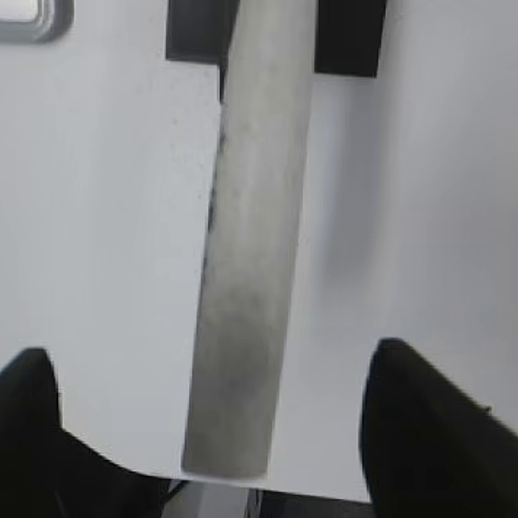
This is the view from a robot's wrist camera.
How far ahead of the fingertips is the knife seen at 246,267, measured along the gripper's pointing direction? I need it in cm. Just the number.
2.7
